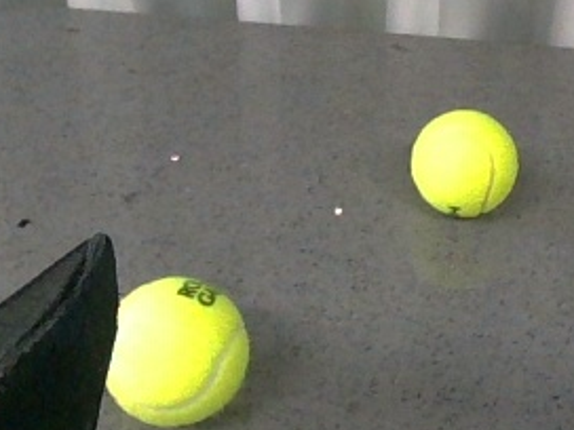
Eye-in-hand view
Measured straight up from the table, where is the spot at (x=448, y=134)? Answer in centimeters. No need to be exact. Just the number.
5
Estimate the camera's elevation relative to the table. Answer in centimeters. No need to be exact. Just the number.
34
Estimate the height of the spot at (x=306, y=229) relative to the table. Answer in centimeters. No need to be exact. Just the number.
0
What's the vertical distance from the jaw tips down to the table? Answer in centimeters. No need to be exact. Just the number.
27
